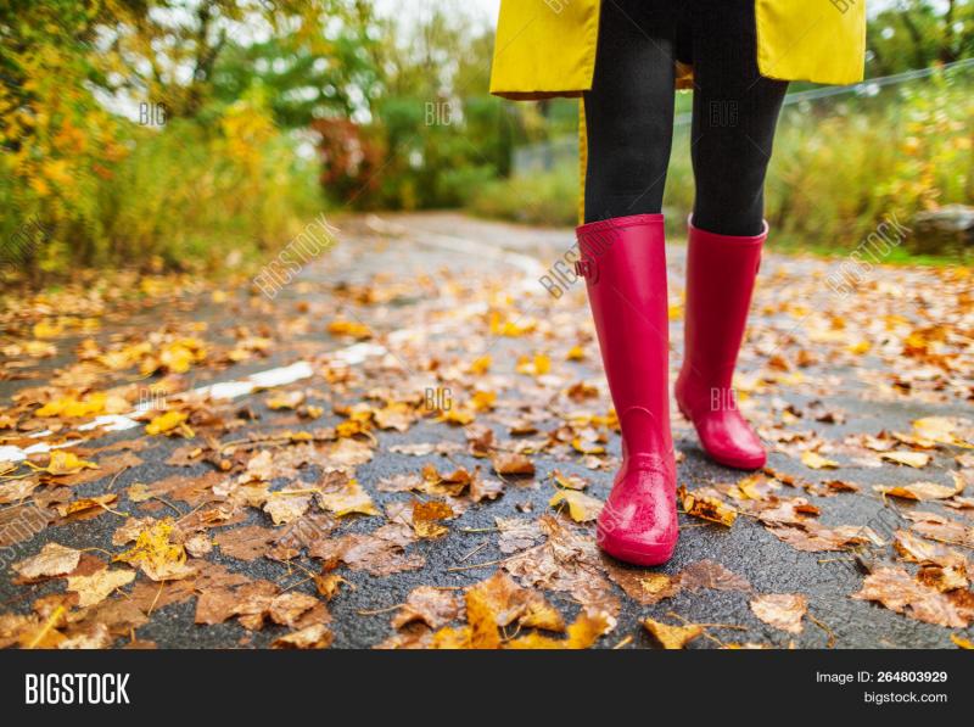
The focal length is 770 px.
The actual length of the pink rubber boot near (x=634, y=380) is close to 15 inches.
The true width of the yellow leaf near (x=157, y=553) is 3 inches.
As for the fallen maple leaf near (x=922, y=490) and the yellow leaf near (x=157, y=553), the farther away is the fallen maple leaf.
